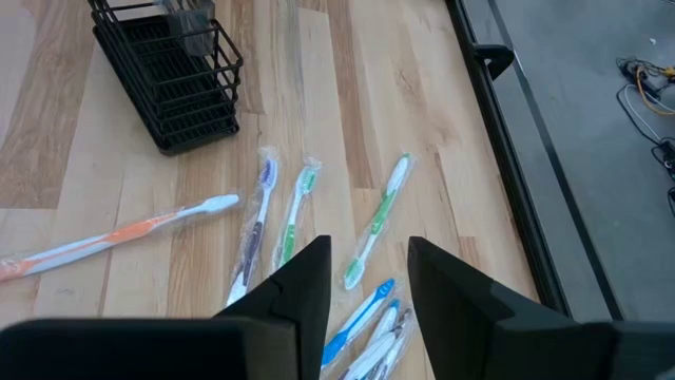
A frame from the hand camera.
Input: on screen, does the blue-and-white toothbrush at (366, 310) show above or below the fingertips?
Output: Below
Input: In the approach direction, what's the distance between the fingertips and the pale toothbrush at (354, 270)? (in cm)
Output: 19.2 cm
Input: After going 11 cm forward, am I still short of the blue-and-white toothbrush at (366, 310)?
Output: Yes
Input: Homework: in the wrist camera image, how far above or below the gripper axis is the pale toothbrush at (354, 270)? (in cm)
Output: Down 13.7 cm
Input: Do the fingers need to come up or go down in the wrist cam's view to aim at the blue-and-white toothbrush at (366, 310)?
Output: Down
